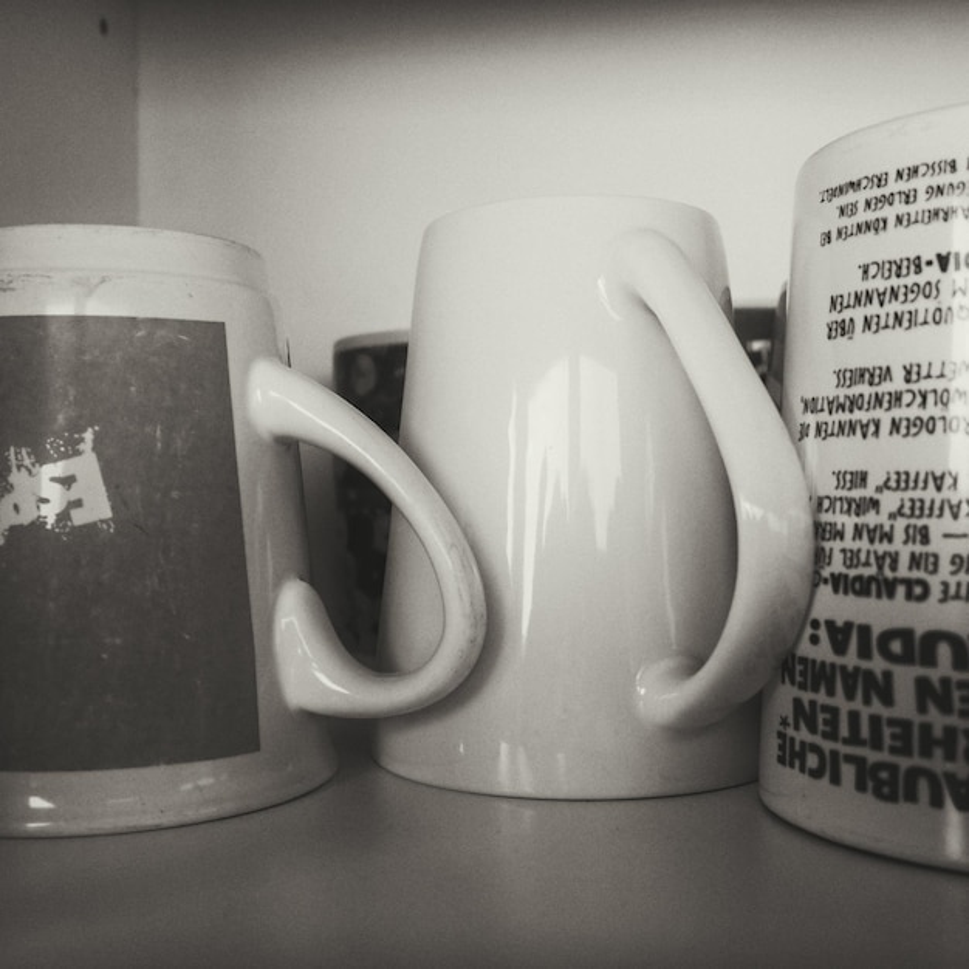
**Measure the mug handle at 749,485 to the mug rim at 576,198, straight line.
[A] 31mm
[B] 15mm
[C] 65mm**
C

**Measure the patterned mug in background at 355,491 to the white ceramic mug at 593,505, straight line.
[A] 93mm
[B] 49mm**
A

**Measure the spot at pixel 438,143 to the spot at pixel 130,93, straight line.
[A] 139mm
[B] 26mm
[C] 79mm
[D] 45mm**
C

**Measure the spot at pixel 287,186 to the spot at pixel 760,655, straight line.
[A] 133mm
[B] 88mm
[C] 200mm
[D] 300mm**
C

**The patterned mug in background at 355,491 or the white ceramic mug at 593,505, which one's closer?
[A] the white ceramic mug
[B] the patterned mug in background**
A

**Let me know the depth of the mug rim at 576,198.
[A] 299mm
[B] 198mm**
A

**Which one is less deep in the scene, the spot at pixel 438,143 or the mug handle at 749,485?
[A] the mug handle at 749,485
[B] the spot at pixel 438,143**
A

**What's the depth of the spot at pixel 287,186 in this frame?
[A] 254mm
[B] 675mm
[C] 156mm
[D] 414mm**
D

